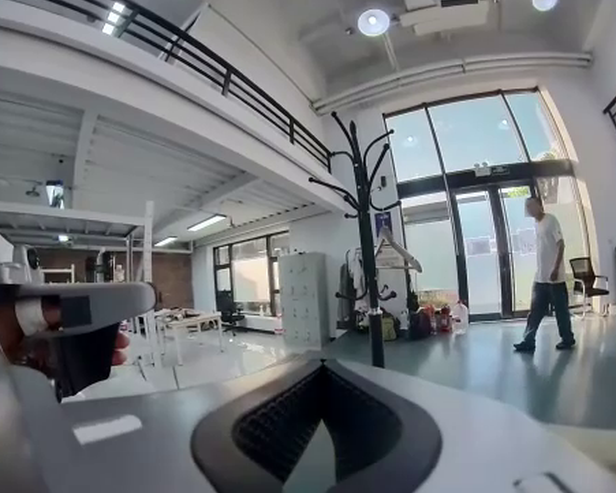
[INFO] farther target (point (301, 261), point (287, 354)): point (301, 261)
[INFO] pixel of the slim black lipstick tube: no slim black lipstick tube in view
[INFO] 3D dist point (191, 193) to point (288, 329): 2.95 metres
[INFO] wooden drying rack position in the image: not in view
